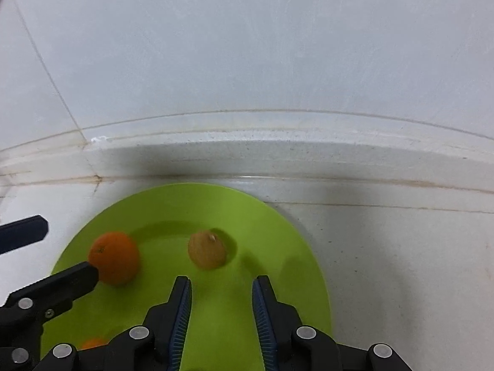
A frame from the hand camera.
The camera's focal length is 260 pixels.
Can you tell whether the brownish-yellow round fruit near (207, 251) is broader than 50 mm? True or false?
False.
What distance is the small orange fruit near (113, 253) from the camera at in mm? Leave out the unit.
172
In this picture, how far from the camera is the brownish-yellow round fruit near (207, 251) in mm? Leave out the unit.
181
